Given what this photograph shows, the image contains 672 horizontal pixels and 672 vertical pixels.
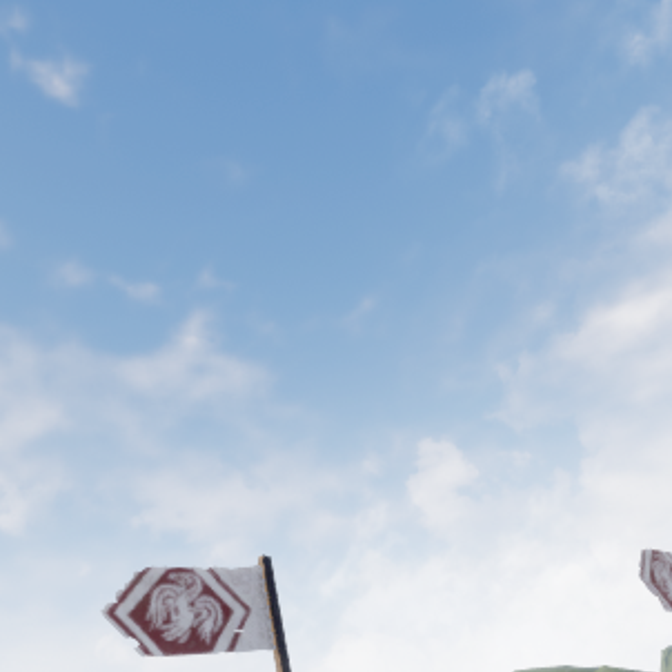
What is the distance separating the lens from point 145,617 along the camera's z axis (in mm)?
10085

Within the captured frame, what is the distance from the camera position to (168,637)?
10.1 meters

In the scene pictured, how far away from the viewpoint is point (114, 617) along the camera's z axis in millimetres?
9823

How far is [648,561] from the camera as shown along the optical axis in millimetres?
15954

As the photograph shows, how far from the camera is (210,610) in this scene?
10.7 m
